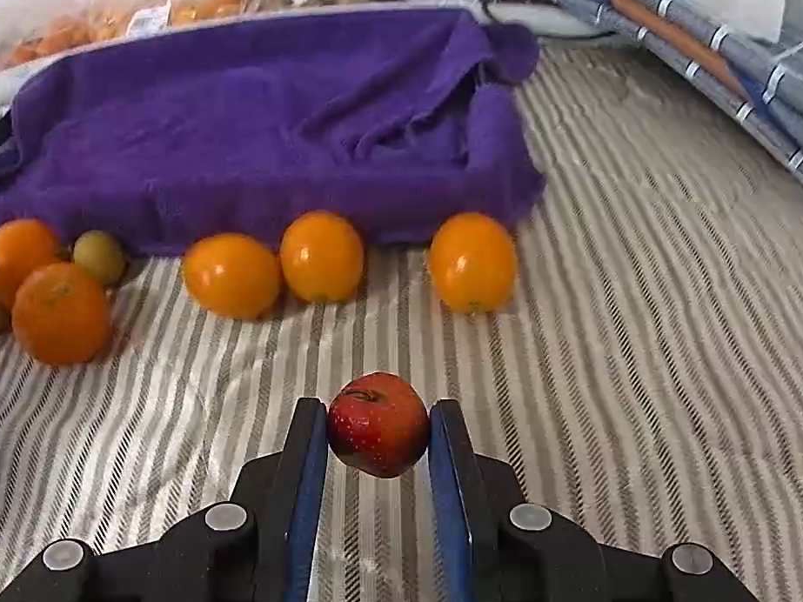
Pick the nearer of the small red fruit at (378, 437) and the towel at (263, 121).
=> the small red fruit
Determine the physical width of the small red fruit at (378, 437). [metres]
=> 0.022 metres
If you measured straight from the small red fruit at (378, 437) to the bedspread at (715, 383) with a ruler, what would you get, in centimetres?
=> 13.0 centimetres
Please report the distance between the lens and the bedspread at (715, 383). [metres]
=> 0.159 metres
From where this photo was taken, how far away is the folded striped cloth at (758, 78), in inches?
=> 8.9 inches
